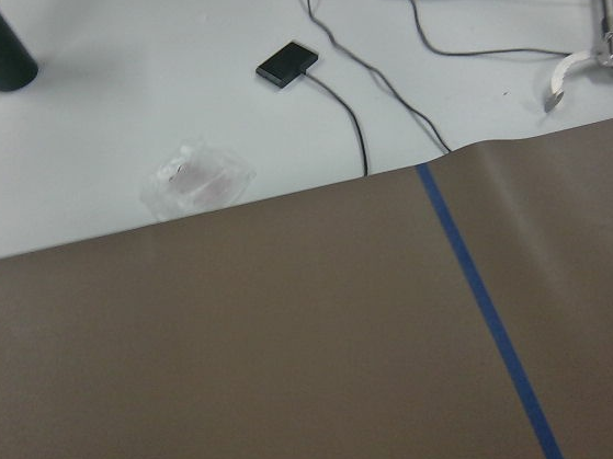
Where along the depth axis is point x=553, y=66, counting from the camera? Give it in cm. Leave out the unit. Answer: 56.7
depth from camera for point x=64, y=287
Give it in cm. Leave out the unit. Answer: 36.5
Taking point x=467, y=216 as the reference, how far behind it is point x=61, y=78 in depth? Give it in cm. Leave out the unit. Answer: 20.5
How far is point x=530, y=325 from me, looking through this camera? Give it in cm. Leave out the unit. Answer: 35.5
